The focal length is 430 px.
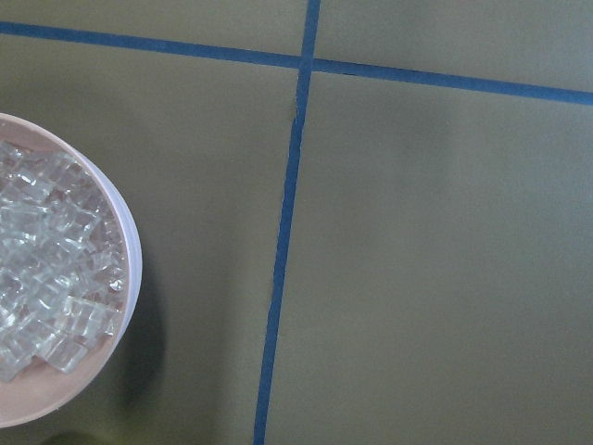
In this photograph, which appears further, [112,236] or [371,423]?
[371,423]

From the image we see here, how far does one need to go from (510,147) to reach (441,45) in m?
0.10

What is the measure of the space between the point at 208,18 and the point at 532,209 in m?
0.31

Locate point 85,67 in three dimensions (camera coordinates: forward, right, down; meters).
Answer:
(0.355, -0.176, -0.128)

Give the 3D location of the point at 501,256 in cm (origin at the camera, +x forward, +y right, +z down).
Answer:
(35.7, 17.0, 2.9)

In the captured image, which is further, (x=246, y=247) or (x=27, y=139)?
(x=246, y=247)

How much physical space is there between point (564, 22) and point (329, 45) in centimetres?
19.3

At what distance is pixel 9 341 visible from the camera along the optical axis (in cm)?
30.7

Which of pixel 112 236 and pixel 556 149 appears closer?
pixel 112 236

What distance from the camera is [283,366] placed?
36.4 centimetres

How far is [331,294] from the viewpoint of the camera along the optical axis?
361 mm

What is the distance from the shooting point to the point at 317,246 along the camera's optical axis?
35.9cm

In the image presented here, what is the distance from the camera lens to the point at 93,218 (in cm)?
30.8

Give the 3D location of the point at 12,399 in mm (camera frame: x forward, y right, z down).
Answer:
(300, -201, 125)

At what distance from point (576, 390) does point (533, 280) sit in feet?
0.34

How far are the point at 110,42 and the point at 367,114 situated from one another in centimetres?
22.0

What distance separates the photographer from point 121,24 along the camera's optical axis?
0.35 metres

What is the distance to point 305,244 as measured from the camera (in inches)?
14.15

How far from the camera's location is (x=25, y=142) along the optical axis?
0.972 ft

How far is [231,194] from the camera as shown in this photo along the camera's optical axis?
14.10 inches

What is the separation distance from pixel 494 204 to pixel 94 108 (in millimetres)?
341
